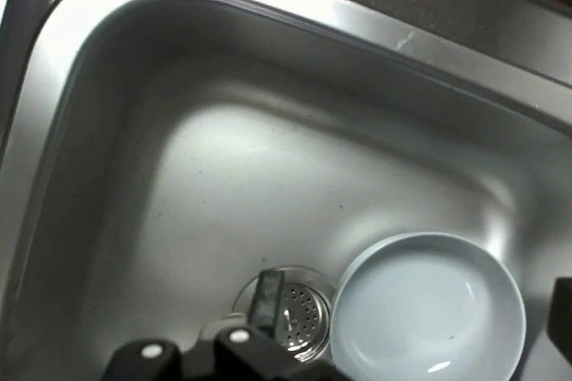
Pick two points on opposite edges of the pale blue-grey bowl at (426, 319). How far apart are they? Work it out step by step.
True span: about 17.6 cm
Opposite edges: (332, 317), (525, 317)
Span in pixels = 525 - 332 = 193 px
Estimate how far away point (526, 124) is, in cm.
36.8
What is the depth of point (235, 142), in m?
0.46
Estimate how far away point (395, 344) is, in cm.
50.8
